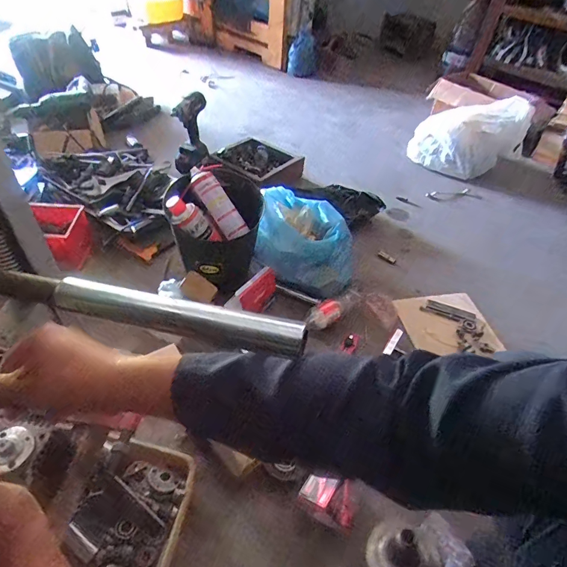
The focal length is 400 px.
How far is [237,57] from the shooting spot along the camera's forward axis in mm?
2436

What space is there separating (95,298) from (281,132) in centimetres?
180.2

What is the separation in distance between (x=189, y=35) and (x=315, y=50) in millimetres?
856

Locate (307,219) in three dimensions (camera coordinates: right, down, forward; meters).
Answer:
(0.064, -0.168, 1.059)

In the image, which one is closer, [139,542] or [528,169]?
[139,542]

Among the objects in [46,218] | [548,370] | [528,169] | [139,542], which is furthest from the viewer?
[528,169]

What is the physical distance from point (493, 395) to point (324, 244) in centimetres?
71.8

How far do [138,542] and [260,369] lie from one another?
502 mm

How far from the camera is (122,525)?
25.12 inches

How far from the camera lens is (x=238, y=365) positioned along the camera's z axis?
1.068 feet

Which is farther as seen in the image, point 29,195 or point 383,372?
point 29,195

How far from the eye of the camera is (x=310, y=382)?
0.325m

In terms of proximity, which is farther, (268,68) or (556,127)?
(268,68)

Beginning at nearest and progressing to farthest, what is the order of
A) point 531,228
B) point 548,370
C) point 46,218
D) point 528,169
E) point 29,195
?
point 548,370 < point 46,218 < point 29,195 < point 531,228 < point 528,169

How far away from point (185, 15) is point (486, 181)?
2016 mm

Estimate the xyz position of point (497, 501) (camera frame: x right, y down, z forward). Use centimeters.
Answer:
(15.0, 15.3, 28.2)

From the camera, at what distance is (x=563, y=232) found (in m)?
1.313

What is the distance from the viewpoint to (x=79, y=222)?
3.458ft

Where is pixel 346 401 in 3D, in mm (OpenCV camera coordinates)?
(50, 94, 320)

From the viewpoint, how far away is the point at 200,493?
68.5cm

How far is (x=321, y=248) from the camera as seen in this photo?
3.228 feet

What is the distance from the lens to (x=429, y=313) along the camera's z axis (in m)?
1.040

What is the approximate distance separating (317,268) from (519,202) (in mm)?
876
